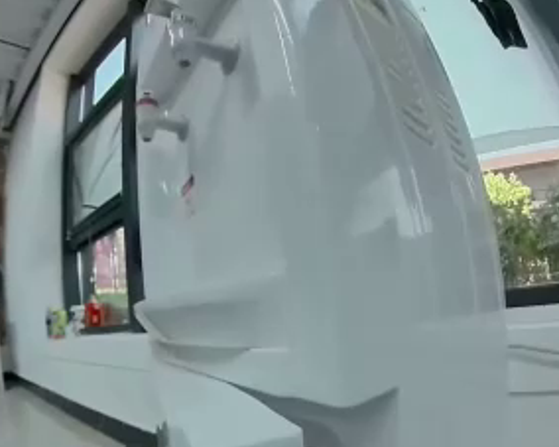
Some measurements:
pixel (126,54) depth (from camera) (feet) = 5.3
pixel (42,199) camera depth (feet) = 5.8
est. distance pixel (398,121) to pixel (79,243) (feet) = 6.8
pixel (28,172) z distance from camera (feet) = 5.9
